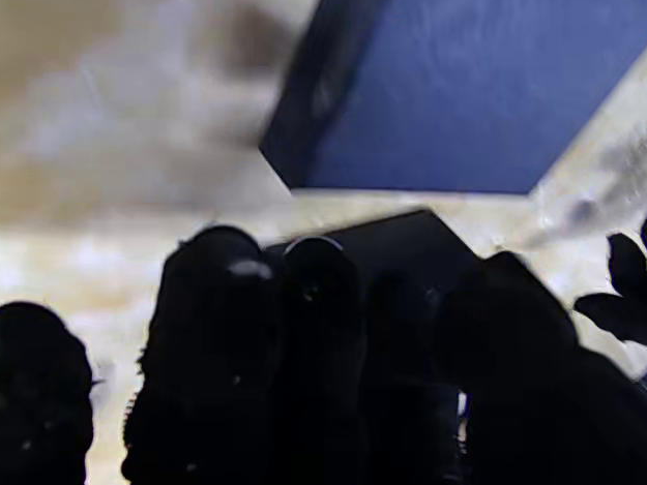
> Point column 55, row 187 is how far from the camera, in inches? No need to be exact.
Seen from the camera, point column 55, row 187 lies at a depth of 6 inches.
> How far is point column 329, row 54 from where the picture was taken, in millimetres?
The depth of point column 329, row 54 is 159 millimetres.
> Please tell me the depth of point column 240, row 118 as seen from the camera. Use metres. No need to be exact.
The range from the camera to point column 240, row 118 is 0.18 metres.
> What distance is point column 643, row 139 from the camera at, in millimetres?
In camera coordinates, point column 643, row 139 has a depth of 322 millimetres.
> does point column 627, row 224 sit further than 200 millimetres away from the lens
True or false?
True.
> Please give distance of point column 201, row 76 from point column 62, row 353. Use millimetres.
From point column 201, row 76 to point column 62, row 353 it is 98 millimetres.
